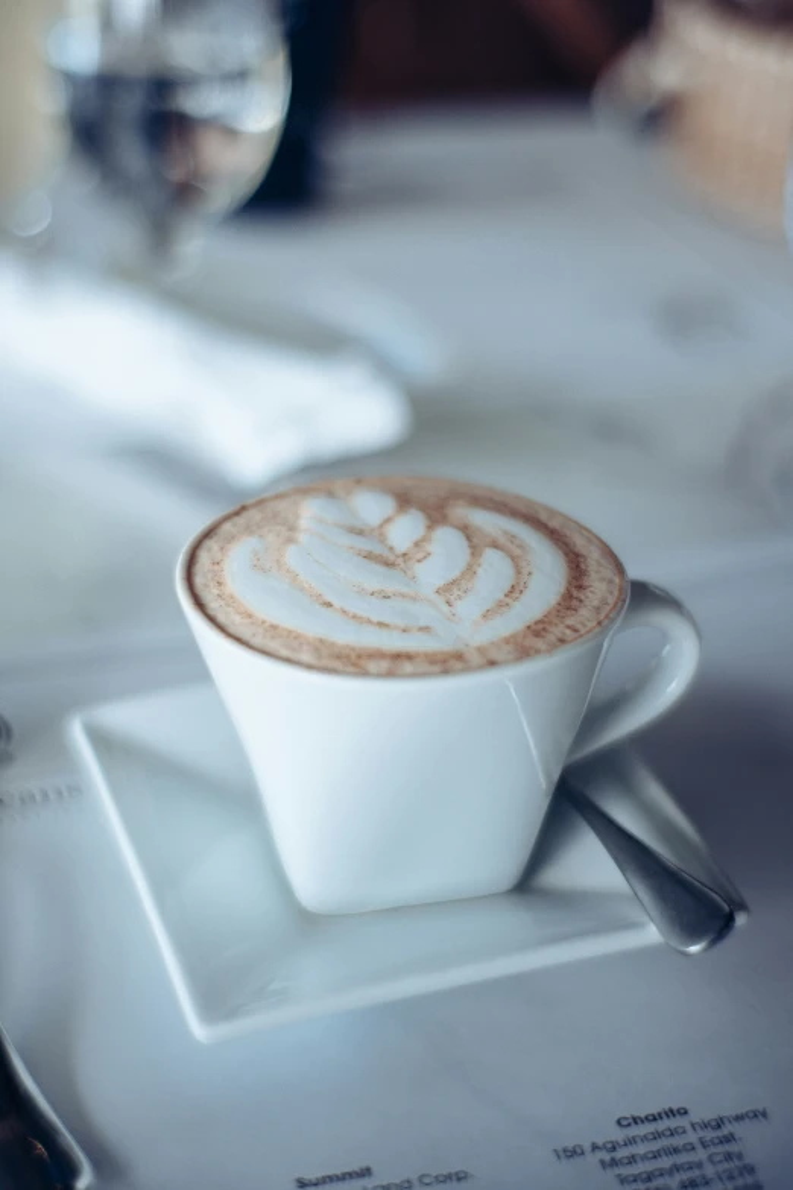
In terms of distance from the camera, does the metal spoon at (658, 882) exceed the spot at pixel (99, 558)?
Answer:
no
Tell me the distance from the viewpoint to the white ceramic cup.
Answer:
roughly 41 centimetres
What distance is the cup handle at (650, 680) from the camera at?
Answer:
roughly 46 centimetres
